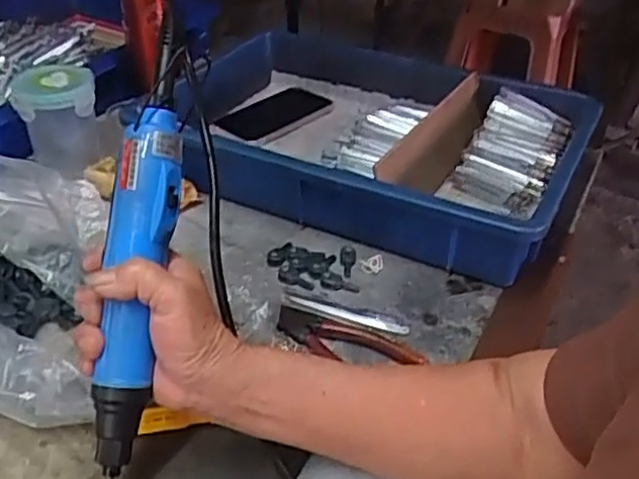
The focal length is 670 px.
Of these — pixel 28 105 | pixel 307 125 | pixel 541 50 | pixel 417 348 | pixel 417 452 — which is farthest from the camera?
pixel 541 50

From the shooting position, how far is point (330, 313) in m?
0.537

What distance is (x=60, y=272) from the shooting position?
53.6 cm

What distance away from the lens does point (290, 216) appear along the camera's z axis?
2.082 feet

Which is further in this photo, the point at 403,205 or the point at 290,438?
the point at 403,205

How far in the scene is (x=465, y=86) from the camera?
2.203 ft

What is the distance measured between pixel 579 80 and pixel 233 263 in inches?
47.09

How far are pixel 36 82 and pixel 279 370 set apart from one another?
0.415m

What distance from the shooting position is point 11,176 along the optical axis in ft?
1.668

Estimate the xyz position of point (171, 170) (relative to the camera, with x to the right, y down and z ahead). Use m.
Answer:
(-0.086, -0.040, 0.391)

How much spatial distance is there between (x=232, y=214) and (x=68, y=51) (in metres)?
0.318

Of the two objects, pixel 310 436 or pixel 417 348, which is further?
pixel 417 348

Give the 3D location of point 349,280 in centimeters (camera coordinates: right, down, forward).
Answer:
(2.5, 3.5, 56.9)

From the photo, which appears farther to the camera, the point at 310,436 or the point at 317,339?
the point at 317,339

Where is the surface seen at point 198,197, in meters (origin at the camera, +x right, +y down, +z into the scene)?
(-0.120, -0.042, 0.667)

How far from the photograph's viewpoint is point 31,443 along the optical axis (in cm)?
44.4

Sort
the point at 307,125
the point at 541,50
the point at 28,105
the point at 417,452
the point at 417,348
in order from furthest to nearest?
1. the point at 541,50
2. the point at 307,125
3. the point at 28,105
4. the point at 417,348
5. the point at 417,452

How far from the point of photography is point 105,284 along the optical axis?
36.7 cm

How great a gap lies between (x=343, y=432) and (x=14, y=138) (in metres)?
0.480

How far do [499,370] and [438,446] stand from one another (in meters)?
0.058

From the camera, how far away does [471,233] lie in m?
0.536

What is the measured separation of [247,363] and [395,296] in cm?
20.1

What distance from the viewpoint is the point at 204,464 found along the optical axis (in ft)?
1.409
